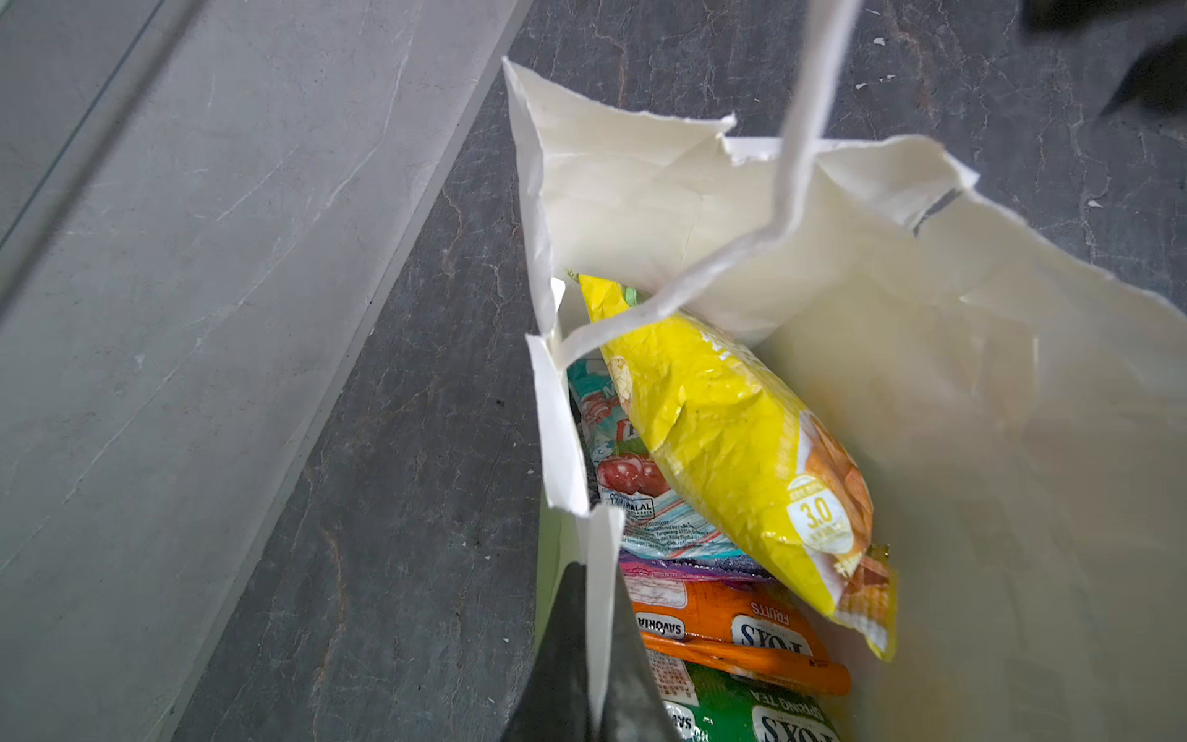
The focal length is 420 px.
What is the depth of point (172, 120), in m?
0.285
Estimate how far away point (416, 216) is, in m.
0.461
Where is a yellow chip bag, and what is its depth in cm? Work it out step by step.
Location: (727, 436)
Endpoints: (720, 529), (820, 424)
Apparent size = sqrt((820 - 720)^2 + (529 - 424)^2) = 145 px
Actual size ≈ 4.6 cm
Depth = focal length * actual size / apparent size = 420 * 4.6 / 145 = 13.3 cm
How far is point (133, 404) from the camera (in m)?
0.310
